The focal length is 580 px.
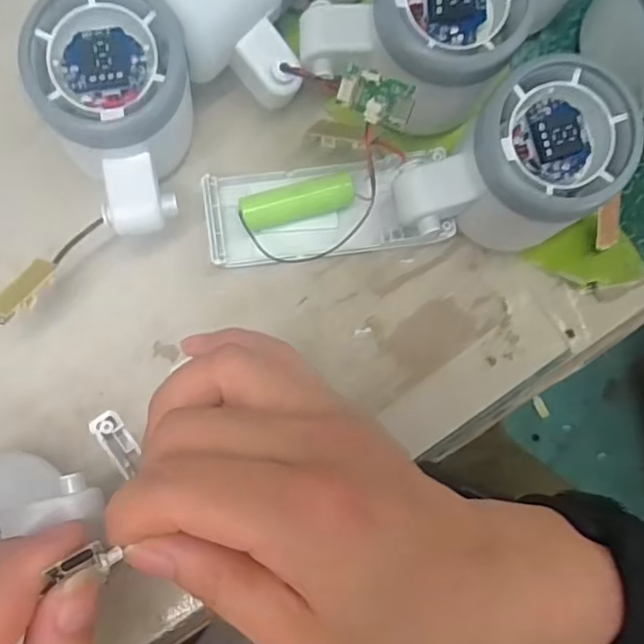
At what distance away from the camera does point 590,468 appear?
105.4cm

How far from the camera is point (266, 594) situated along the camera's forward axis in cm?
14.1

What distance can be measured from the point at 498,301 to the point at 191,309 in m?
0.137

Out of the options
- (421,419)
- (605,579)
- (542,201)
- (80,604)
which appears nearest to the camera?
(80,604)

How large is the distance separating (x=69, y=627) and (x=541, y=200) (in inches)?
8.30

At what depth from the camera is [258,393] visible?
16.4cm

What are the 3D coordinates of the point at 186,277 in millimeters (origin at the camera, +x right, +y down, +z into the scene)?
(-60, -19, 258)

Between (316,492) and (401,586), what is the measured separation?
0.034m

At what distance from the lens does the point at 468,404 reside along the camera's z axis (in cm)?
26.2

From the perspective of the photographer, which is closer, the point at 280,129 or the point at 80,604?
the point at 80,604

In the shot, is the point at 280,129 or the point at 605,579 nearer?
the point at 605,579

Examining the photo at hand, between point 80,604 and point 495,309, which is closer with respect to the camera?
point 80,604

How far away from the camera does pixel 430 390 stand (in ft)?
0.855

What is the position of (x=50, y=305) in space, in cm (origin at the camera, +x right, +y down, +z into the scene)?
(-11.8, -0.7, 24.7)

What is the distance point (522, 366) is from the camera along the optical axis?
0.270m

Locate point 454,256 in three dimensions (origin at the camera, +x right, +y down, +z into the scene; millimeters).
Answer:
(58, -27, 276)

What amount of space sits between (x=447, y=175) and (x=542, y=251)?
68 mm

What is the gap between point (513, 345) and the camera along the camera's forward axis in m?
0.273

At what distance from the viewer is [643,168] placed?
0.297m

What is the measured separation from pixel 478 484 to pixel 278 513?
0.269 metres

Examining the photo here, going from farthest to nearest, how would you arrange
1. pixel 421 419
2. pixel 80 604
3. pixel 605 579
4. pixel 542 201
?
pixel 421 419, pixel 542 201, pixel 605 579, pixel 80 604

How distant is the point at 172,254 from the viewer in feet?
0.848

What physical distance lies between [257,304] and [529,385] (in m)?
0.128
